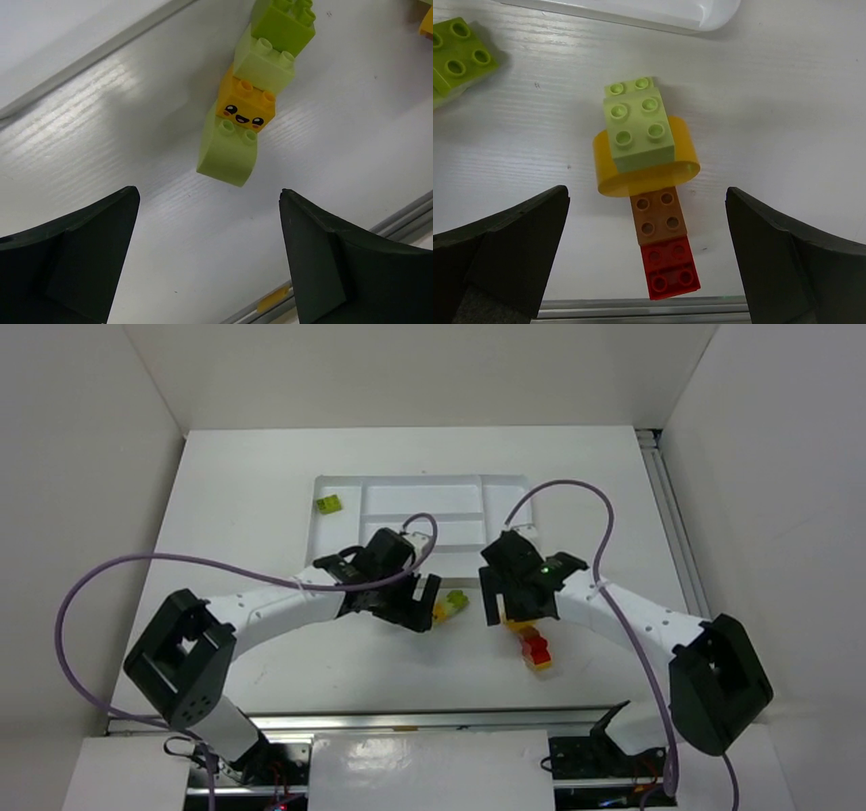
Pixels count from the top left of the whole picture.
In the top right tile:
between the pale green brick at 637,128 and the brown brick at 657,216 which is further from camera
brown brick
How far is the red brick at 671,268 from me, looking through this camera, in mm?
171
How far away does the surface at 704,45 sit from the point where this was shot, in mm?
184
Estimate the distance from the camera to the surface at 445,3. Report lengths in mm.
162
Identify the one closer to the camera: the surface at 795,279 or the surface at 517,27.
surface at 795,279
What distance separates the surface at 593,22 from the camera, in mm?
172
Using depth, how far is the surface at 445,3 from the red brick at 671,268, in mm?
208
